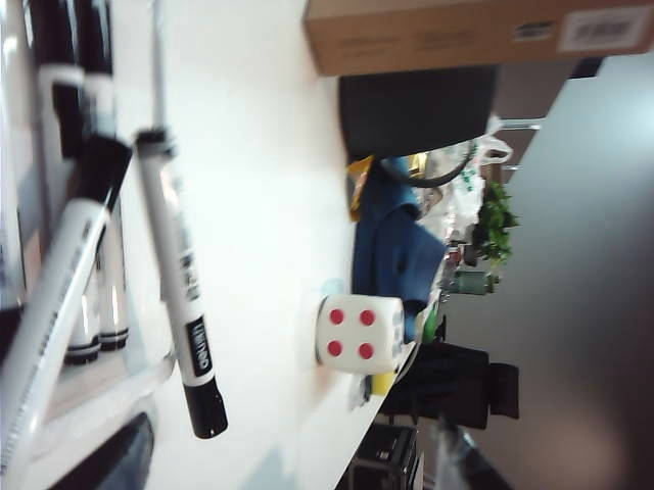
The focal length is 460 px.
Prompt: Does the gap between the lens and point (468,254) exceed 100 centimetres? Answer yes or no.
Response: Yes

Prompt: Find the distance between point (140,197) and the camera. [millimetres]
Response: 233 millimetres

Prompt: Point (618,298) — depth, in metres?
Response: 3.37 metres

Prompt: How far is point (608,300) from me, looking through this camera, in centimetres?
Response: 339 centimetres

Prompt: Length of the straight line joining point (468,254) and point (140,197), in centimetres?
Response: 154 centimetres

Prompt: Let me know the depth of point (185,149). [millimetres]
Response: 266 millimetres

